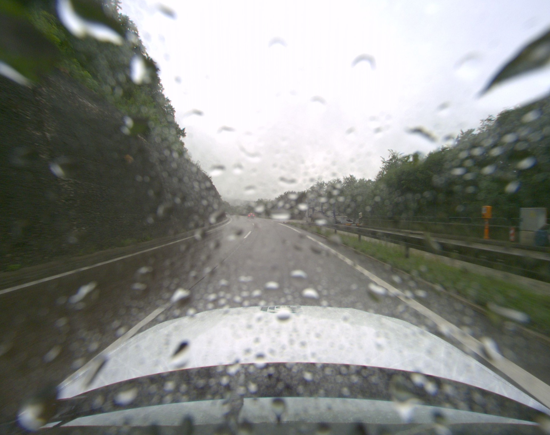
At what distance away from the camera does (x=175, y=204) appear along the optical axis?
803 inches

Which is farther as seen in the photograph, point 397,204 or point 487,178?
point 397,204

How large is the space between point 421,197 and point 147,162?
2611cm

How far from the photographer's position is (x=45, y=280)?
21.1 ft

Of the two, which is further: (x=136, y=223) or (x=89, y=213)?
(x=136, y=223)

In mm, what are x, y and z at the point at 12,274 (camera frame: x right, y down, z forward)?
(-7065, 1512, 6772)

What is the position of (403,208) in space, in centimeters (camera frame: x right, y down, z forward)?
(1623, -113, 3084)

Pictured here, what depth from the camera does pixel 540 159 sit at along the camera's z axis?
1663 cm

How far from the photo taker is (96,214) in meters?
10.8

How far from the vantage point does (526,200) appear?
1472cm

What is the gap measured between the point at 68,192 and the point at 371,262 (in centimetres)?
1135

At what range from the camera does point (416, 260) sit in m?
6.31

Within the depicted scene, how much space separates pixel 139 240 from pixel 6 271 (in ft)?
21.9

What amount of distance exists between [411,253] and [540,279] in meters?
3.90

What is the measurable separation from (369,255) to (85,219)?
36.1 feet

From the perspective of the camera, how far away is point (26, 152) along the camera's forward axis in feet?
27.6

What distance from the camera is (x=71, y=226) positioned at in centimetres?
928

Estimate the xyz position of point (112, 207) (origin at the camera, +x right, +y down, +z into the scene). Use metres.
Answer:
(-7.85, -0.46, 12.02)

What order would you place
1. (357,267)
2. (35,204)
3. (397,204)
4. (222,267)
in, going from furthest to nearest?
(397,204)
(35,204)
(222,267)
(357,267)

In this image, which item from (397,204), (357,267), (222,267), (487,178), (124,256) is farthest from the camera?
(397,204)

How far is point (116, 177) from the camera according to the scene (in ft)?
42.7

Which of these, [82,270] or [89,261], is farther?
[89,261]

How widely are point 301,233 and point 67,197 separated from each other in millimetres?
13486
